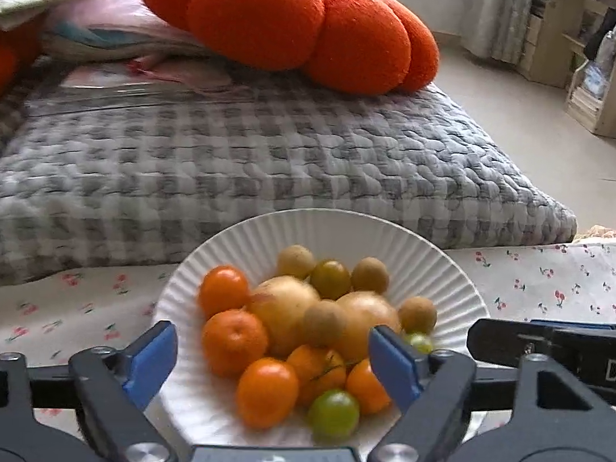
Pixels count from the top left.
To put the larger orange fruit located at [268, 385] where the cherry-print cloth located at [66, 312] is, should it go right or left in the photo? Left
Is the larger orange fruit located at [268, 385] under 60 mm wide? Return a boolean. True
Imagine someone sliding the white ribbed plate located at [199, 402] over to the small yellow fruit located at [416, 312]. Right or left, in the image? Right
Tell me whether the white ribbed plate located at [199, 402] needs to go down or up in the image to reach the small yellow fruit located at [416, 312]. Up
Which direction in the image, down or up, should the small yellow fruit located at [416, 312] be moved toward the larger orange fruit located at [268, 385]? Down
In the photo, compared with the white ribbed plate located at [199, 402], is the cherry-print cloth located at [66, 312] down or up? Up
